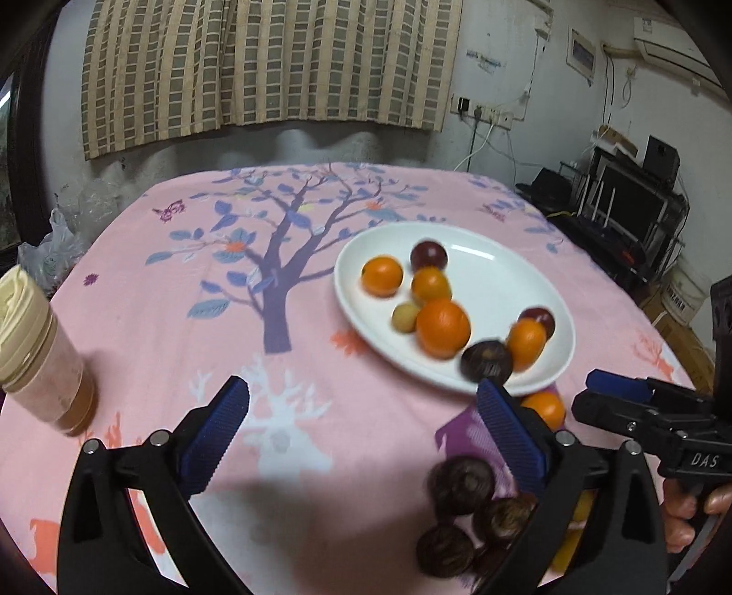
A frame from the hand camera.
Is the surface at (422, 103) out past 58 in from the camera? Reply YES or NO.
NO
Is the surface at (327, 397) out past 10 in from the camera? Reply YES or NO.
NO
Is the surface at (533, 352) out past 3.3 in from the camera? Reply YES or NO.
YES
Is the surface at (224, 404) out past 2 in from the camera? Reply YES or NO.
YES
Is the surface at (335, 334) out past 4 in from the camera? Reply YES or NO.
YES
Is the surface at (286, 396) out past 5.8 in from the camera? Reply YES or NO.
YES
